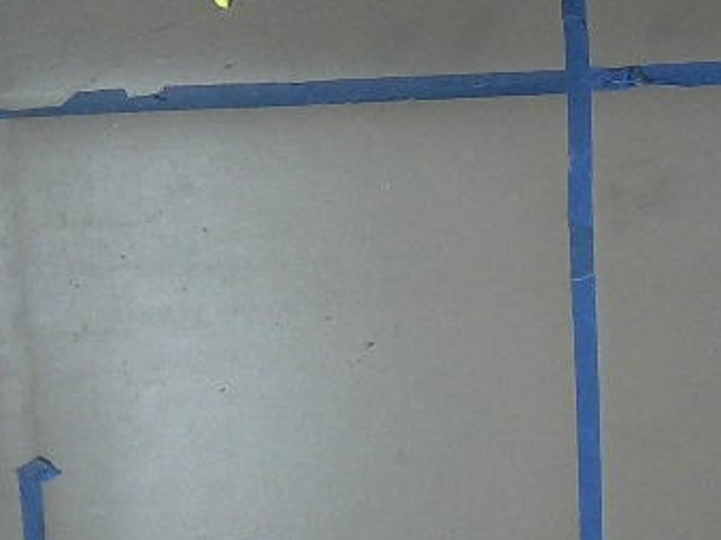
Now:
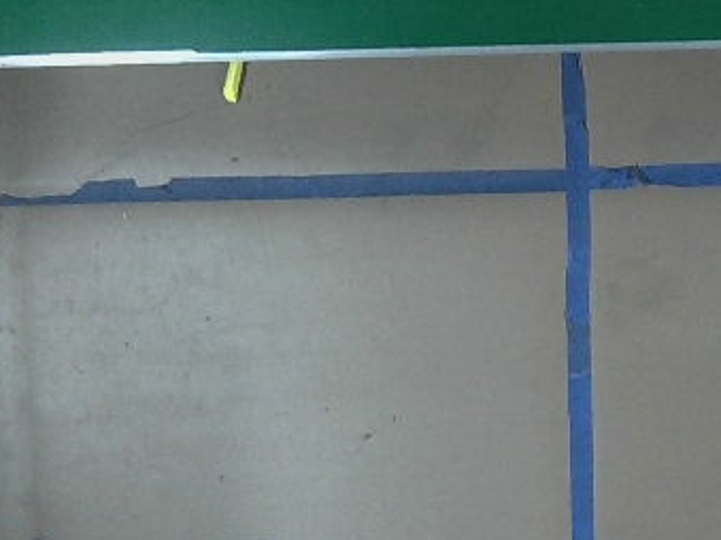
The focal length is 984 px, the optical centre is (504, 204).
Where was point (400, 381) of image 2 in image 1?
[402, 289]
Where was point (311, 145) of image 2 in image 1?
[305, 49]
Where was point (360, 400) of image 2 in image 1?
[362, 309]
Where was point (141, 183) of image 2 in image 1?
[132, 93]
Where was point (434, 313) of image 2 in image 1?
[435, 219]
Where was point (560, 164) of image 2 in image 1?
[560, 65]
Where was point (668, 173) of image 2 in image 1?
[669, 71]
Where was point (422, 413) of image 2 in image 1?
[424, 320]
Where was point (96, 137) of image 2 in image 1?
[84, 45]
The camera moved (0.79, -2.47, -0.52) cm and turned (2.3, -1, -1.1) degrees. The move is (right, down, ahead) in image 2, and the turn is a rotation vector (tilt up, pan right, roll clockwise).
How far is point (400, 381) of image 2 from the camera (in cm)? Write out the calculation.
Same point in image 1: (402, 289)
Lens distortion: small
With the camera's turn undone = (402, 289) rotated by (-2.3, 1, 1.1) degrees = (417, 327)
Parallax in y = 327 − 381 = -54 px
Pixels from centre = 327 − 204 = 123 px
Depth = (focal length × move down − pixels from centre × move ahead) ÷ parallax = (984 × (-2.47) − 123 × (-0.52)) ÷ (-54) = (-2430.48 − (-63.96)) ÷ (-54) = -2366.52 ÷ (-54) = 43.8 cm
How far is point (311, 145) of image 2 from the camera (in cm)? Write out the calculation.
Same point in image 1: (305, 49)
Lens distortion: small
With the camera's turn undone = (305, 49) rotated by (-2.3, 1, 1.1) degrees = (326, 86)
Parallax in y = 86 − 145 = -59 px
Pixels from centre = 86 − 204 = -118 px
Depth = (focal length × move down − pixels from centre × move ahead) ÷ parallax = (984 × (-2.47) − (-118) × (-0.52)) ÷ (-59) = (-2430.48 − 61.36) ÷ (-59) = -2491.84 ÷ (-59) = 42.2 cm
